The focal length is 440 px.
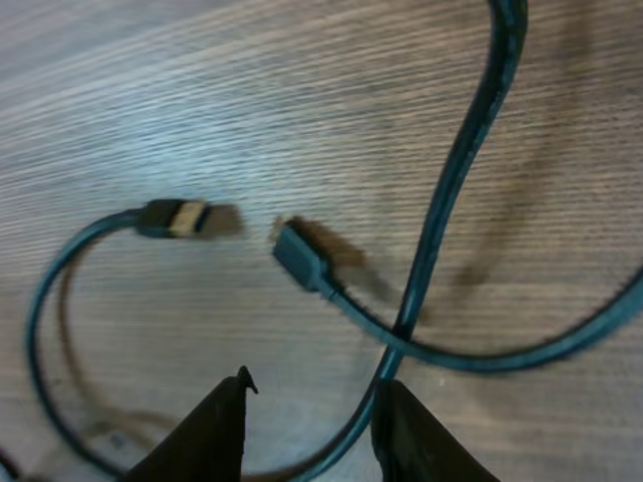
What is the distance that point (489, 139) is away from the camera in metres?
0.127

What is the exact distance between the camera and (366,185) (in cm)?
14.1

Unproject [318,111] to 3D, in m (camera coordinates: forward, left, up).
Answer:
(0.145, 0.001, 0.043)

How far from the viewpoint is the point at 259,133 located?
153 millimetres

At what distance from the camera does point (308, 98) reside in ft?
0.478

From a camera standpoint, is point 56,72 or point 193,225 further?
point 56,72

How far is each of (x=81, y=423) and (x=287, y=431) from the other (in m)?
0.108

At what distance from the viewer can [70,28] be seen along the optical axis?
0.593 feet

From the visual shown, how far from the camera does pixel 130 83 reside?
172mm

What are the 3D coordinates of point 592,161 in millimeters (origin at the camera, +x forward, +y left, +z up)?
(118, -74, 22)

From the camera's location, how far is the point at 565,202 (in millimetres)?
121

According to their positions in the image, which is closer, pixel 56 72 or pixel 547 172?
pixel 547 172

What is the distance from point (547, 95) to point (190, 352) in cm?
15.2

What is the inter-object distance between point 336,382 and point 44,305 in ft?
0.477

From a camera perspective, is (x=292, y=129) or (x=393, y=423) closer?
(x=393, y=423)

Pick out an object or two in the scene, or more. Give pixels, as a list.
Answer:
- cable strand [478,121]

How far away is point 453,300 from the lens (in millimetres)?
135

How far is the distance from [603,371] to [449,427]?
0.156 ft
